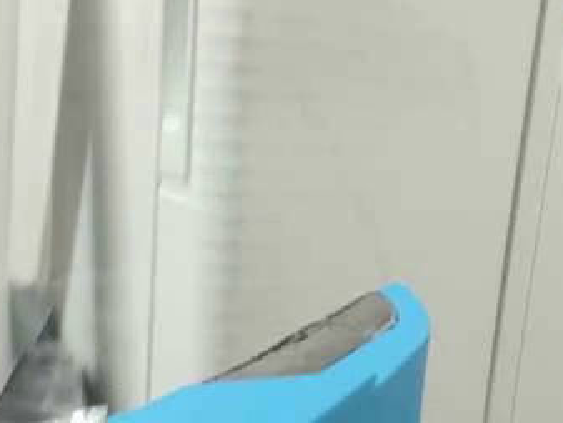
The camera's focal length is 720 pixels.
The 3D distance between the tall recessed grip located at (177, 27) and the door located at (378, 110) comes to 66 millimeters.
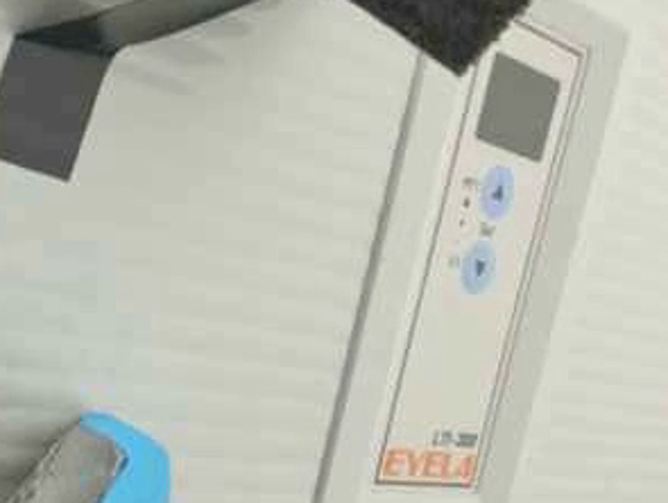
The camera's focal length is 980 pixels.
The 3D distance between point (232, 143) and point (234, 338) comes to 28 millimeters.
